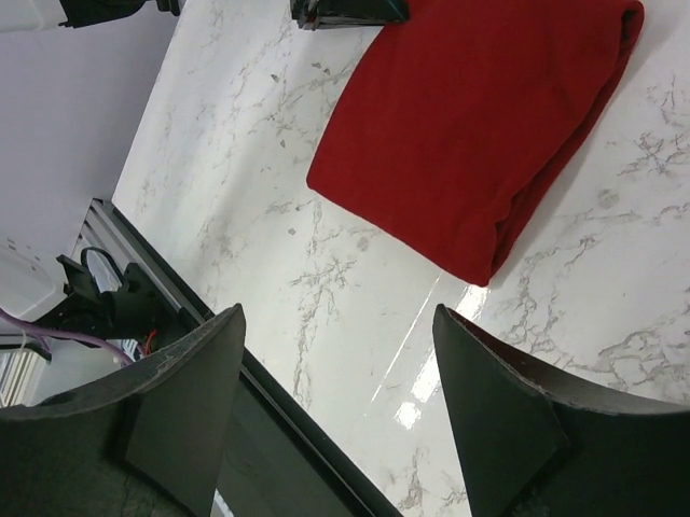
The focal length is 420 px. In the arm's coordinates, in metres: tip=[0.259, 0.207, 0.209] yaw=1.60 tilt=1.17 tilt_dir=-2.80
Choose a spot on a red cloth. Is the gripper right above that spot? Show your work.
Red cloth: pixel (472, 99)
Where the gripper would land: (500, 332)
Error right in the picture ≈ 0.000 m
Error up in the picture ≈ 0.176 m
Picture right, in the arm's axes = (cos(yaw), sin(yaw)) = (cos(1.60), sin(1.60)) = (-0.029, 1.000)
Picture up, in the arm's axes = (-sin(yaw), cos(yaw)) = (-1.000, -0.029)
Move = error right × picture right + error up × picture up = 0.000 × (-0.029, 1.000) + 0.176 × (-1.000, -0.029) = (-0.176, -0.005) m
Target = tip + move = (0.259, 0.207) + (-0.176, -0.005) = (0.083, 0.202) m
Length of the move = √((-0.176)² + (-0.005)²) = 0.176 m
Lined up (within 0.02 m)? 0.176 ≥ 0.02, so no
